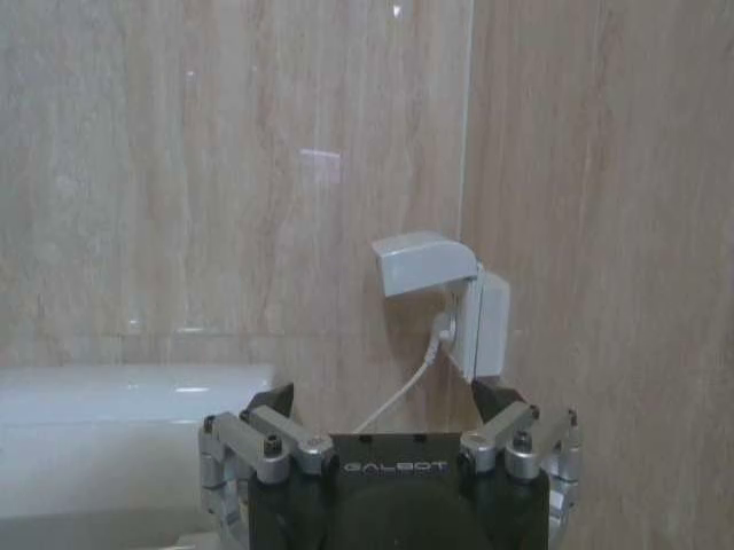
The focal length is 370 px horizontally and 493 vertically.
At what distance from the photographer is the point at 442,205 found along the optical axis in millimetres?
477

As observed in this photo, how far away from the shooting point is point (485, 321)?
1.207 feet

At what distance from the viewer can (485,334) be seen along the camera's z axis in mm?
370

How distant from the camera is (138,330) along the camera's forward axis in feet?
1.466

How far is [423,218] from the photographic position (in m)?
0.476

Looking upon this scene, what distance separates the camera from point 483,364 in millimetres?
377
